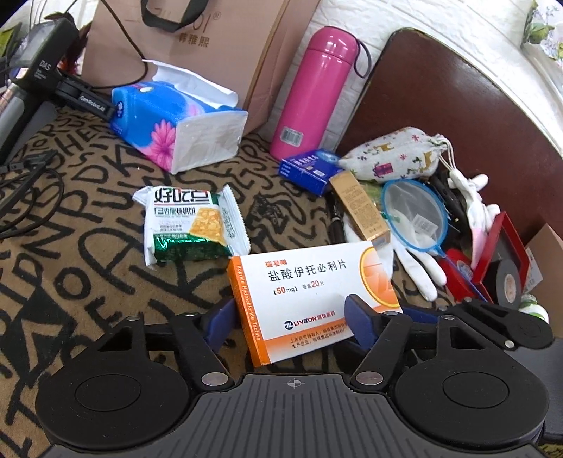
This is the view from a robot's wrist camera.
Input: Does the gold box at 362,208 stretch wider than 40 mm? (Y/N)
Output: N
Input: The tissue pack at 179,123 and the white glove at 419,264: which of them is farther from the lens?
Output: That would be the white glove.
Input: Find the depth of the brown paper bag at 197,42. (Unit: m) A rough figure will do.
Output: It's about 0.24 m away.
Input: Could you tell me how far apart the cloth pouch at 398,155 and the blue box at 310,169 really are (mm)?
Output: approx 109 mm
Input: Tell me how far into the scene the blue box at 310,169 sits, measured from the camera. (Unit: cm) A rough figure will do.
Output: Around 27 cm.
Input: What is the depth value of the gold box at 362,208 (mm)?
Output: 237 mm, roughly.
